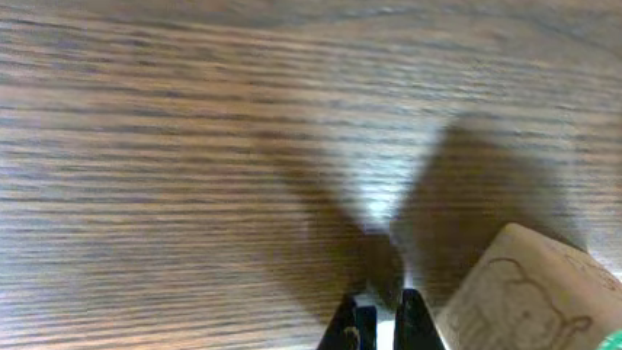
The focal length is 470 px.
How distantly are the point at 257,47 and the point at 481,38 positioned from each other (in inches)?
1.43

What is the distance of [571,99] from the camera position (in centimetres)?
8.3

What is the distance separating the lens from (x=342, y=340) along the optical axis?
0.247 ft

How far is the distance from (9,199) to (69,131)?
1.4 centimetres

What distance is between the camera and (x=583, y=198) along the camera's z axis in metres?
0.095

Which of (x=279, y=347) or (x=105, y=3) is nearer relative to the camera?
(x=105, y=3)

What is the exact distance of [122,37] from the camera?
0.065 m

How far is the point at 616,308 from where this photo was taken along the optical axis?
0.258ft

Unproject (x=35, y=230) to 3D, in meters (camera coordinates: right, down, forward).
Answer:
(-0.041, 0.008, 0.076)

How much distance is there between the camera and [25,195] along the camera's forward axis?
7.3cm

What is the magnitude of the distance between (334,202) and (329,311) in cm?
2.5

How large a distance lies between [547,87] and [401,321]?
0.050 metres

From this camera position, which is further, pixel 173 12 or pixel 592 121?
pixel 592 121

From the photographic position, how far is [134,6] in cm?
6.4

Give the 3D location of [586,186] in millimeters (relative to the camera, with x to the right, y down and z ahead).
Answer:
(58, 3, 94)

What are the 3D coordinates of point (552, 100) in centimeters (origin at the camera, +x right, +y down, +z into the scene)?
(4.5, -1.4, 8.3)

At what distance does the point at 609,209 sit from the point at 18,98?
11.2 cm

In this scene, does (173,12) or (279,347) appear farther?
(279,347)

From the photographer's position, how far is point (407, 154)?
82 mm

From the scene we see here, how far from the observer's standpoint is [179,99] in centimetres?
7.1
